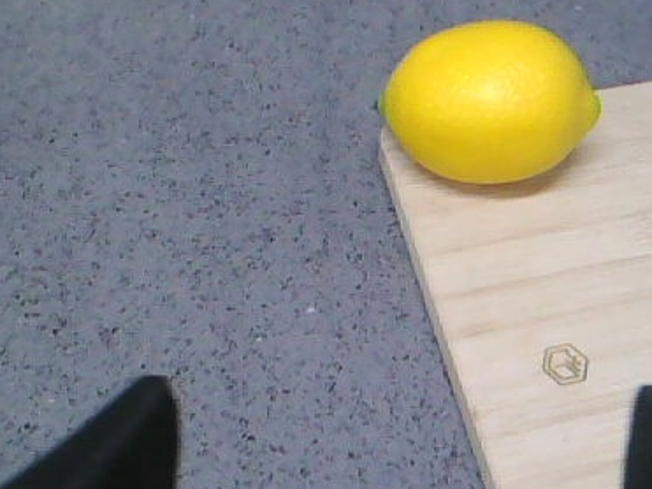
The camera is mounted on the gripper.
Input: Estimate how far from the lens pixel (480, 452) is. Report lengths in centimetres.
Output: 31 cm, roughly.
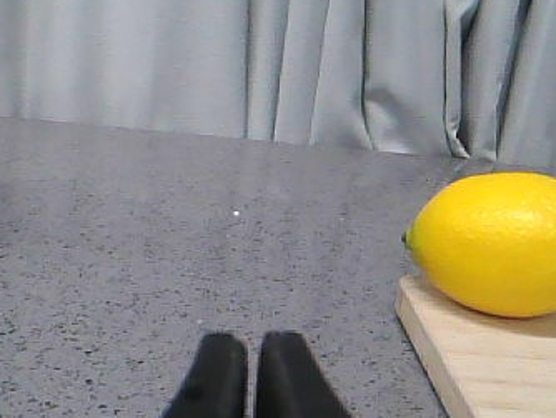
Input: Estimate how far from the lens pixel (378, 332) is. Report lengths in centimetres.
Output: 40 cm, roughly.
